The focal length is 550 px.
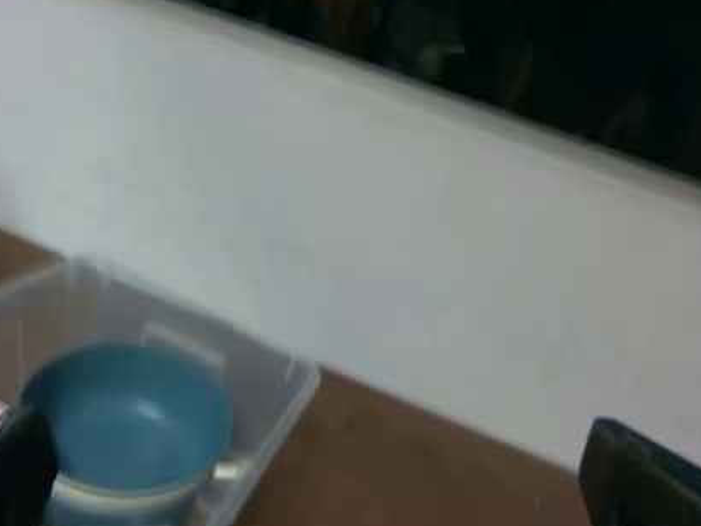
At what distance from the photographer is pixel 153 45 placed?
632mm

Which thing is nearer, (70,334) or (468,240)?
(70,334)

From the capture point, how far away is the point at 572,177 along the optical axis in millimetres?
609

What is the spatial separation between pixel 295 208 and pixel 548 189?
290 millimetres

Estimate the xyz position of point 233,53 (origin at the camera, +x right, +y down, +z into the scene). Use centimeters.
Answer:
(-13.4, -23.9, 61.8)

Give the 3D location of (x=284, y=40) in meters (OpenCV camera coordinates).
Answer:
(-0.076, -0.255, 0.624)

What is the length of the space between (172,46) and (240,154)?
0.479ft

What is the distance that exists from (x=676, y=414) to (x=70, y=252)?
825mm

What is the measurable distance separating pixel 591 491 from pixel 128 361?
470mm

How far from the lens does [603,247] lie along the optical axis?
0.631m

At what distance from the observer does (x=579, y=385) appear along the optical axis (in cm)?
69.7

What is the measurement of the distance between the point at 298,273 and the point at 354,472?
0.250 m

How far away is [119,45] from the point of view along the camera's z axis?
640 millimetres

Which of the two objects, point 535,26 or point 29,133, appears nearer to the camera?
point 535,26

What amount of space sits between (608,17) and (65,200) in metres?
0.702

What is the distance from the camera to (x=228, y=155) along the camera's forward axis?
66.6 centimetres

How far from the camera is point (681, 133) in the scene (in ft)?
2.006

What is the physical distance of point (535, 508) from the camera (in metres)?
0.652

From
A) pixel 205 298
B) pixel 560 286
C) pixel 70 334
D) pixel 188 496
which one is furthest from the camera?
pixel 205 298

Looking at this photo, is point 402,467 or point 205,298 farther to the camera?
point 205,298

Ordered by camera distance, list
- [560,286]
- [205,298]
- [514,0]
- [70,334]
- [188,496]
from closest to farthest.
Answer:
[188,496], [70,334], [514,0], [560,286], [205,298]

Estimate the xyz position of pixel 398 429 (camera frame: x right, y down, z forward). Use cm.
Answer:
(5.9, 20.8, 69.9)

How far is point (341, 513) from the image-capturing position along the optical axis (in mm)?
548
